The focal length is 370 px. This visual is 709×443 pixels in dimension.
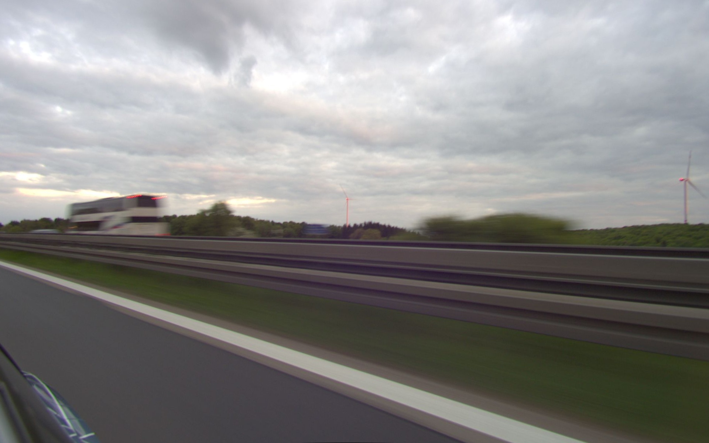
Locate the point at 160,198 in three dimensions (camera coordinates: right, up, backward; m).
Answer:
(-13.64, 1.57, -26.67)

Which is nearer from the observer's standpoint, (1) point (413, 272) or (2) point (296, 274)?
(1) point (413, 272)

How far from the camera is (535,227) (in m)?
19.7

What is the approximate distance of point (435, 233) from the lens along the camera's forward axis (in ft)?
73.1

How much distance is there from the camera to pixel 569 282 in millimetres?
5088

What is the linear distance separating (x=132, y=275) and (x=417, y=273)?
306 inches

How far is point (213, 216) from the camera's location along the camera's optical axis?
40.1m

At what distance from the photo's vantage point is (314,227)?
90.2ft

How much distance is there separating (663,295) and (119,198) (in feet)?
107

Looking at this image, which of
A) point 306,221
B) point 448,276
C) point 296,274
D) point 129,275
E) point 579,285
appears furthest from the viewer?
point 306,221

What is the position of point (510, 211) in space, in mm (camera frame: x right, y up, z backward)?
(10149, 540, -23176)

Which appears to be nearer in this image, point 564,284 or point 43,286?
point 564,284

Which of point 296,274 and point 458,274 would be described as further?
point 296,274

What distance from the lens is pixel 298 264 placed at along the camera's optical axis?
855 centimetres

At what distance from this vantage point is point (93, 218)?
3126cm

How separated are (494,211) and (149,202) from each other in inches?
912

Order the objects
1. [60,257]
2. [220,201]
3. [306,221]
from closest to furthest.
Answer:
1. [60,257]
2. [306,221]
3. [220,201]

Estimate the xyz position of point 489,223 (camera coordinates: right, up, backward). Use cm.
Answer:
(817, -17, -2147)

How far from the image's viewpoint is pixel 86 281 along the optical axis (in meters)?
9.81

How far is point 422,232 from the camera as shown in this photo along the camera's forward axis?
2323 centimetres

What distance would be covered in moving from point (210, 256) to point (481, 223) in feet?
51.9

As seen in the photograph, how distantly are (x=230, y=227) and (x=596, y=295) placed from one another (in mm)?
39883

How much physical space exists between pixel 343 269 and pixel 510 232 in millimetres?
13528
